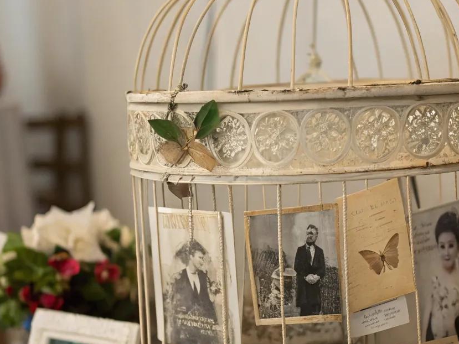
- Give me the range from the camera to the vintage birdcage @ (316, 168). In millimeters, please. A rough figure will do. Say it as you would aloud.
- nine hundred fifty-three millimetres
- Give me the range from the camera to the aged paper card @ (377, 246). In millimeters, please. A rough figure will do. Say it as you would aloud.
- nine hundred eighty-one millimetres
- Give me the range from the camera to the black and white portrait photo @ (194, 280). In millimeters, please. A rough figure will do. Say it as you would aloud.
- one thousand seventeen millimetres
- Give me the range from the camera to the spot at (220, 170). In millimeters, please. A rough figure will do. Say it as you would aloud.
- nine hundred seventy-four millimetres
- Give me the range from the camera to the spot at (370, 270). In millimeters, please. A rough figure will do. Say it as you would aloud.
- nine hundred eighty-two millimetres
